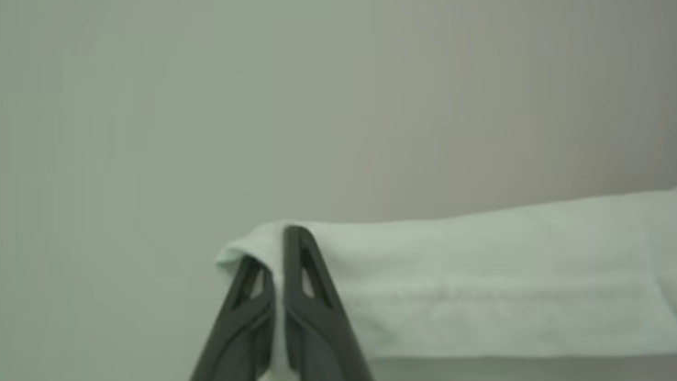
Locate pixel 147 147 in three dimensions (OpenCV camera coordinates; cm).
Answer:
(-12.9, -3.0, 28.5)

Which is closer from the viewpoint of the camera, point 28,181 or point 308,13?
point 28,181

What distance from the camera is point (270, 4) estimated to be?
12.59 inches

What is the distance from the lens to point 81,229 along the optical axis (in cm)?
26.5

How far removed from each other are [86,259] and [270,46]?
19.3 cm

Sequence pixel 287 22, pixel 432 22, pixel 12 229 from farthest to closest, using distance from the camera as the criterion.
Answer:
pixel 432 22 → pixel 287 22 → pixel 12 229

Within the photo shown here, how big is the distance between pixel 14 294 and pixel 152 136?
13.6 cm

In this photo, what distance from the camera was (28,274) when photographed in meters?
0.25

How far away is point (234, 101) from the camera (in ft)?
1.01

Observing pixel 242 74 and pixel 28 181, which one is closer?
pixel 28 181

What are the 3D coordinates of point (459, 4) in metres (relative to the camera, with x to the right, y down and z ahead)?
(0.091, -0.144, 0.369)

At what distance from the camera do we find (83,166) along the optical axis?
0.27m

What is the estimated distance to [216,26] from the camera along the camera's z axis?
0.31m

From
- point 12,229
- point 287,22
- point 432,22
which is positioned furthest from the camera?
point 432,22

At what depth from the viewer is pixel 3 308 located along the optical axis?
0.24m

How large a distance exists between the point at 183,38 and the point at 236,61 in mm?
39

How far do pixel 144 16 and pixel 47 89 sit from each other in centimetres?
8.2

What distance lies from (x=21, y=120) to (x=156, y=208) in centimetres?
10.5

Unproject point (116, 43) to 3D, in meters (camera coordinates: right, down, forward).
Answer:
(-0.149, -0.100, 0.285)

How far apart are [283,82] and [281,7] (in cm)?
5.3

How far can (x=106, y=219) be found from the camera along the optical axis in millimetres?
271

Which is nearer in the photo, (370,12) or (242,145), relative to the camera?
(242,145)

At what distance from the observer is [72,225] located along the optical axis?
26.3cm
